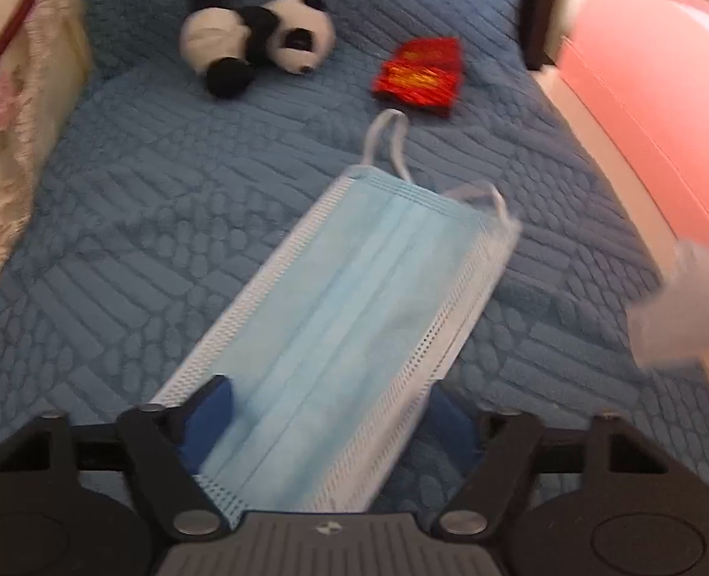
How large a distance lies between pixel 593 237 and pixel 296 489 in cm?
19.8

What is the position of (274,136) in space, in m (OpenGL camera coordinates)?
(-0.048, 0.091, -0.260)

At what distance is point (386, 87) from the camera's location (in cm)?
28.3

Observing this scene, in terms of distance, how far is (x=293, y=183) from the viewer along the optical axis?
0.235 meters

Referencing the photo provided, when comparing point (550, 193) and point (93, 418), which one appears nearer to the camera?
point (93, 418)

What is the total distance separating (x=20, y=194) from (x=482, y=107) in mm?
300

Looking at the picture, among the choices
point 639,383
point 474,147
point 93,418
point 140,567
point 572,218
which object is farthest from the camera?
point 474,147

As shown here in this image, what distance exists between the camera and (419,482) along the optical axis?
152 millimetres

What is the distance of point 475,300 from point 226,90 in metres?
0.216

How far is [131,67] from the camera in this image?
0.303 metres

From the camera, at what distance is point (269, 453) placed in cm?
15.6

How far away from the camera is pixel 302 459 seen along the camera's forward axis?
156mm

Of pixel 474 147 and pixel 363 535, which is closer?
pixel 363 535

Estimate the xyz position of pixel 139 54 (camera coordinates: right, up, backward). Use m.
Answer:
(-0.171, 0.190, -0.302)

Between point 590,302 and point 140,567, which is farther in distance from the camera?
point 590,302

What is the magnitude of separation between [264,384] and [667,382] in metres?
0.187

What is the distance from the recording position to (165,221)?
0.215 metres

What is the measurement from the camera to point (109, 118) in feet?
0.886

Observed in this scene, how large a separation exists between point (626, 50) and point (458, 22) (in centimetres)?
14.3

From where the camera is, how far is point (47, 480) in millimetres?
60

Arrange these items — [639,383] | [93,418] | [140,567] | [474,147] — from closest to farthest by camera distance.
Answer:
1. [140,567]
2. [93,418]
3. [639,383]
4. [474,147]

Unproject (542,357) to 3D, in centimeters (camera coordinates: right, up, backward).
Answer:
(8.1, -3.0, -18.3)
